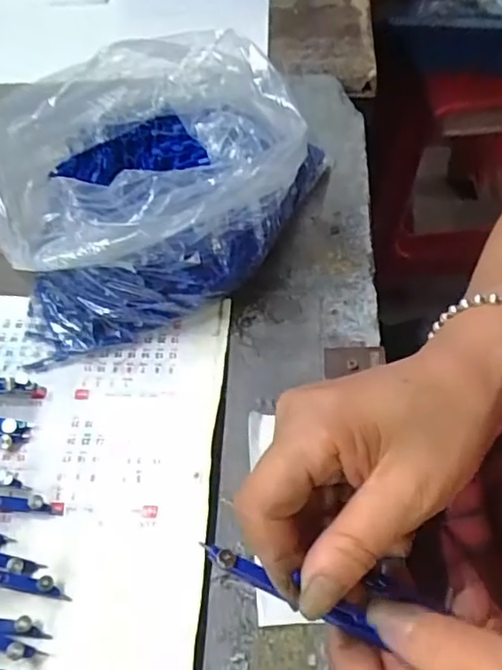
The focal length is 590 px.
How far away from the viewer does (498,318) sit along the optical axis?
259 mm

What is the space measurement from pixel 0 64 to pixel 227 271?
2.030ft

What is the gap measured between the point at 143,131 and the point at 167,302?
149mm

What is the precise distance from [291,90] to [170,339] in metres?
0.269

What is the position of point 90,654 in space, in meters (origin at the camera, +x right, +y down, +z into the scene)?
(-0.077, 0.154, 0.278)

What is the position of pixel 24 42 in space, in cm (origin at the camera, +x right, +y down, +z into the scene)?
(-28.6, -36.9, 74.9)

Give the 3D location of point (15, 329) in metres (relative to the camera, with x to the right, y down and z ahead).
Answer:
(-0.158, -0.004, 0.394)

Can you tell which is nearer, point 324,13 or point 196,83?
point 196,83

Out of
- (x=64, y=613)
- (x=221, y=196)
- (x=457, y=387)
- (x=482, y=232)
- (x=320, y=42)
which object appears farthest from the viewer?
(x=482, y=232)

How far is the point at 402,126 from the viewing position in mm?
822

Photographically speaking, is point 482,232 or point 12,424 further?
point 482,232

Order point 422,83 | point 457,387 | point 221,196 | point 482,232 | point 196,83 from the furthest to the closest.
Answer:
point 482,232 > point 422,83 > point 196,83 > point 221,196 > point 457,387

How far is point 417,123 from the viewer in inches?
32.69

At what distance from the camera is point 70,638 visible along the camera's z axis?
284 millimetres

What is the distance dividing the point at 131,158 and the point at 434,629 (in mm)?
354

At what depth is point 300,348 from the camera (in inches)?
14.51

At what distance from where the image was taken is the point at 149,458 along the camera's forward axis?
0.334 meters

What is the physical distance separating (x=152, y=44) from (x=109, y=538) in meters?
0.315

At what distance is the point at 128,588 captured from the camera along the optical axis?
295 mm

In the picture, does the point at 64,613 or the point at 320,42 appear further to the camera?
the point at 320,42

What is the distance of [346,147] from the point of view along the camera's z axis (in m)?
0.473

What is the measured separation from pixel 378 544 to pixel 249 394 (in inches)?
6.25

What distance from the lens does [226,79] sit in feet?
1.335
